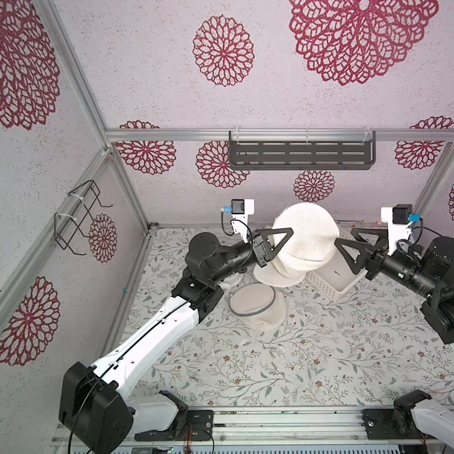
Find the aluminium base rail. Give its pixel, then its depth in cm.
(319, 427), 76.4 cm
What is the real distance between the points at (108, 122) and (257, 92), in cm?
49.9
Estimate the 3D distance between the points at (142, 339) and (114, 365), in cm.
5.2
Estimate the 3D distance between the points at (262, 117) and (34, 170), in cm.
65.1
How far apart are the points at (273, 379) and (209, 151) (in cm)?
79.9
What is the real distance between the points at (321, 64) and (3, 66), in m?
0.764
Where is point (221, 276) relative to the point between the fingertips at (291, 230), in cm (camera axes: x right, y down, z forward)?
-14.8, 9.8, -4.0
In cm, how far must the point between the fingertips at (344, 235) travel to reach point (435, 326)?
23.9
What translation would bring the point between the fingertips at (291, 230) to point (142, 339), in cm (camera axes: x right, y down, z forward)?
-25.9, 19.0, -16.2
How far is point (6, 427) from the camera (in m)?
0.611
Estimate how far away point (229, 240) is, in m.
1.186
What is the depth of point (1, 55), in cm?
59.3
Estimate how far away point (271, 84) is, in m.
0.852
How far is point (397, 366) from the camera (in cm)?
85.7
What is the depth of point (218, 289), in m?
0.560
